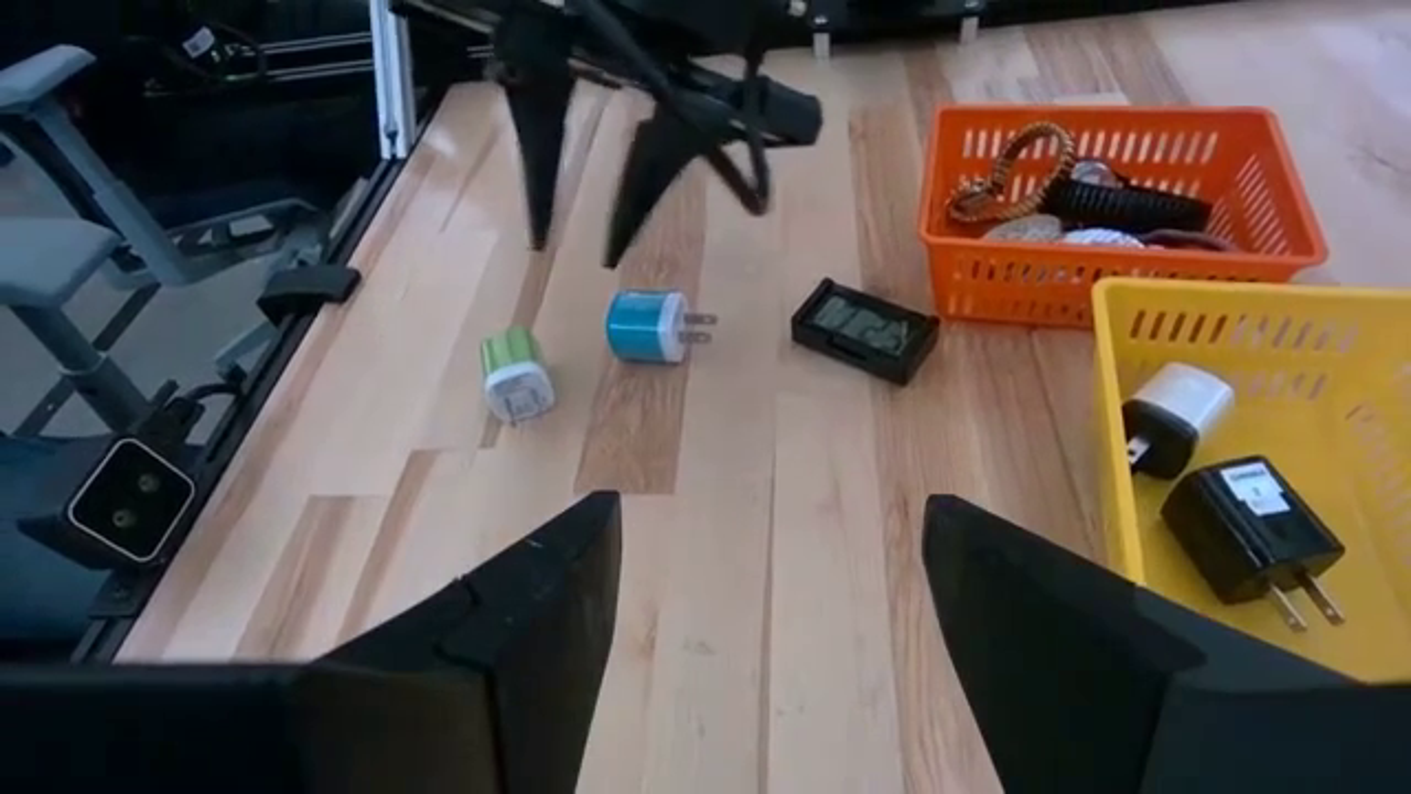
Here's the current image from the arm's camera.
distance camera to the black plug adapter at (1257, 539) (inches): 9
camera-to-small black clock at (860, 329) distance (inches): 13
